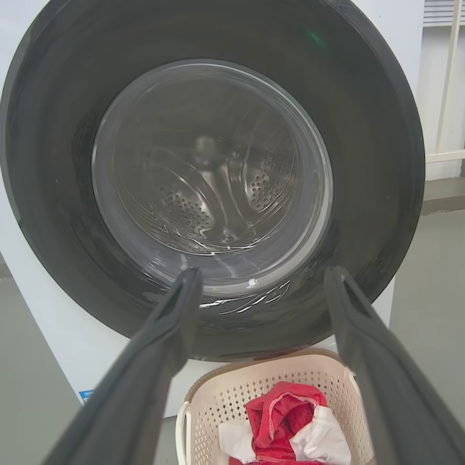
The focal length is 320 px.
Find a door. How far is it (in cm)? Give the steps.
Pixel: (366, 161)
Endpoints: (3, 180), (423, 180)
Span in the image = 423 - 3 = 420 px
Actual span: about 49.1 cm
Depth = focal length * actual span / span in the image = 320 * 49.1 / 420 = 37.4 cm
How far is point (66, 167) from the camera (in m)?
0.388
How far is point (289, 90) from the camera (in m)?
0.375
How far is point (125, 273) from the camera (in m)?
0.460
